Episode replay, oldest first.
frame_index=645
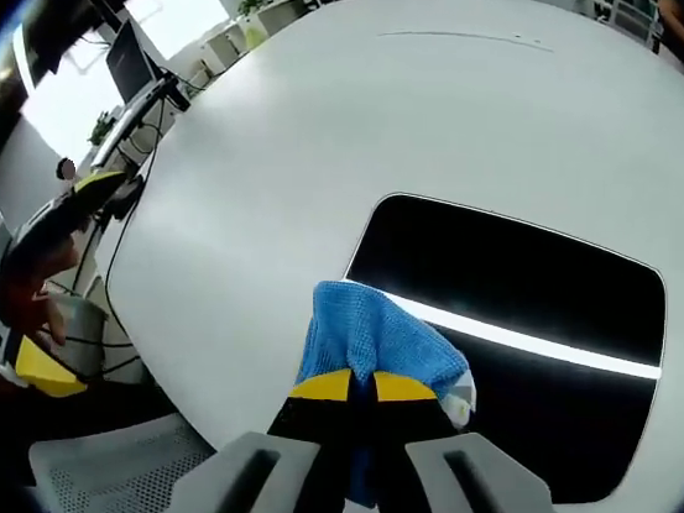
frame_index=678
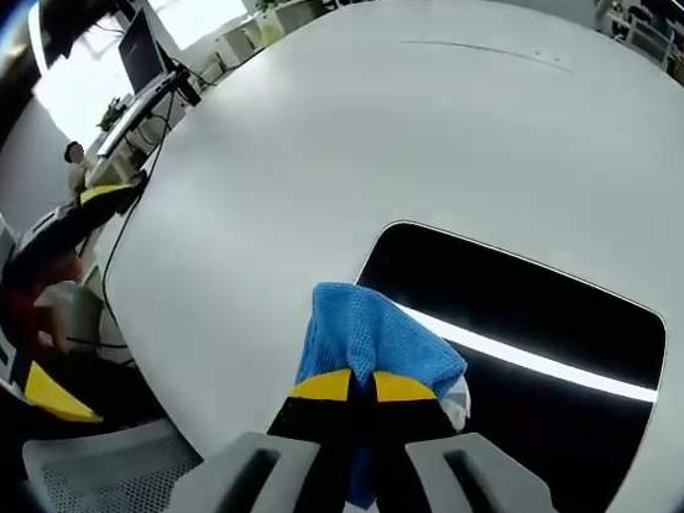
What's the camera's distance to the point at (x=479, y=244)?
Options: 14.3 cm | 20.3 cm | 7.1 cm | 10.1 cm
14.3 cm

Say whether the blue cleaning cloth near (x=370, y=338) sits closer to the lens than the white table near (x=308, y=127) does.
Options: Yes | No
Yes

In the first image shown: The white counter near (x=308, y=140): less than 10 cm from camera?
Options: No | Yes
No

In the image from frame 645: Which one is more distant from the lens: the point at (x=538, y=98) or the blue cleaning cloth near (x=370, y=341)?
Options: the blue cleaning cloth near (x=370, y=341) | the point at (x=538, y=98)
the point at (x=538, y=98)

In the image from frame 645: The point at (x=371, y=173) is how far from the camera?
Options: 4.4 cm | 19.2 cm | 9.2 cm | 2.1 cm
19.2 cm

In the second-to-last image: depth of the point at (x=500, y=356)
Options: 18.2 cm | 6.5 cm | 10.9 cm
10.9 cm

